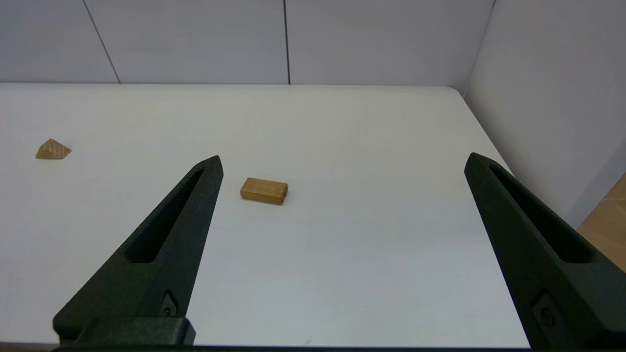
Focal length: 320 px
(1) Please give distance of the small triangular block @ (53, 150) from the flat rectangular block @ (263, 190). Round it.
Solution: ~36 centimeters
(2) Quick one: depth of the small triangular block @ (53, 150)? Round it.
Solution: ~50 centimeters
(3) Which is farther away in this picture, the flat rectangular block @ (263, 190) or point (349, 262)?
Solution: the flat rectangular block @ (263, 190)
(4) How far back from point (416, 327) is point (578, 223) along the optical axis? Round it.
Solution: ~10 centimeters
(5) Who's closer to the camera, point (170, 110) or point (532, 96)?
Solution: point (532, 96)
(6) Depth of point (132, 21) from the viewer? Round it.
Solution: ~62 centimeters
(7) Estimate the real-world distance between point (183, 128) and point (170, 110). Round it.
Solution: ~9 centimeters
